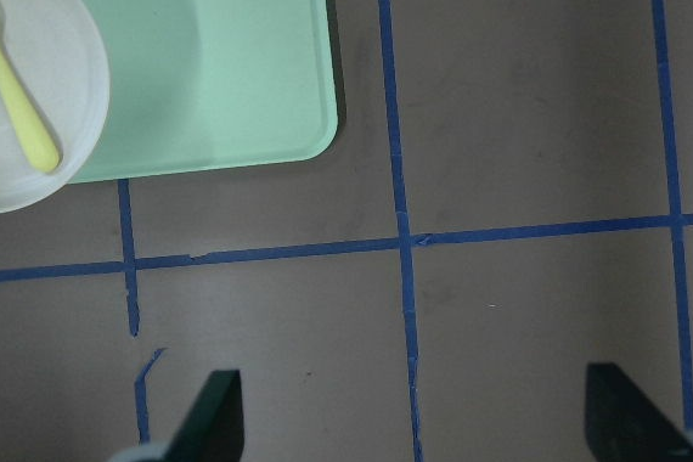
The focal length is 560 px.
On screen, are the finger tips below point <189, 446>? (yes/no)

No.

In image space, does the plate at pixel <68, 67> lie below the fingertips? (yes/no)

No.

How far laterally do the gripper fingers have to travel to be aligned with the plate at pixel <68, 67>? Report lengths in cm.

27.1 to the left

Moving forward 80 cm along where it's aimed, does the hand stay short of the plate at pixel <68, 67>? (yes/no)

No.

